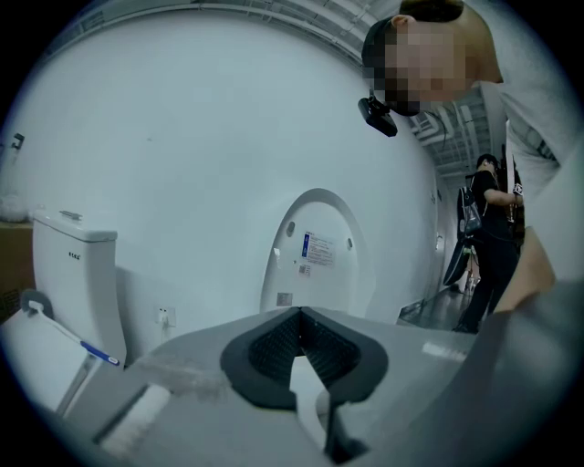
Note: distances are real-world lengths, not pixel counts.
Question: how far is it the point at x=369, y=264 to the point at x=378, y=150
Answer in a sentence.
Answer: I get 78.9cm.

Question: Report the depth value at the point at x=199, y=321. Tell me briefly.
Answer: Approximately 38.0cm.

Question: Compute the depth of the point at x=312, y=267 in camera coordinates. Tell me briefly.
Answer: About 45.6cm from the camera.

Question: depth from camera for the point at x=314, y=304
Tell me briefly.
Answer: Approximately 43.4cm.

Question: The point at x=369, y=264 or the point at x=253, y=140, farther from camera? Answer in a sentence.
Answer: That would be the point at x=369, y=264.

